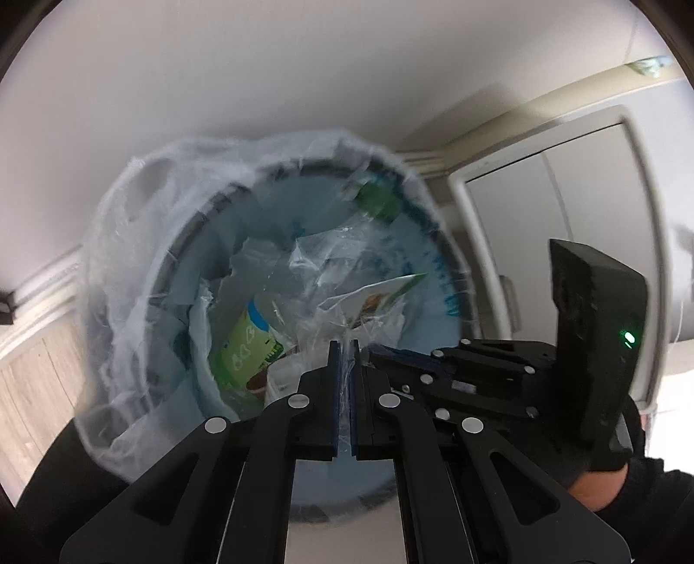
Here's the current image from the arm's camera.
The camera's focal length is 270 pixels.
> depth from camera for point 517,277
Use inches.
approx. 12.6 in
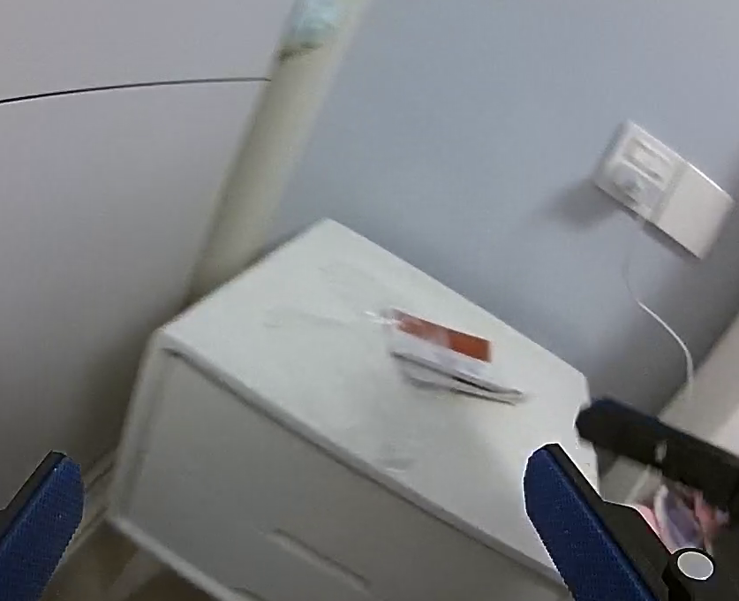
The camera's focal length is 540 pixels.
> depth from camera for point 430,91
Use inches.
approx. 25.8 in
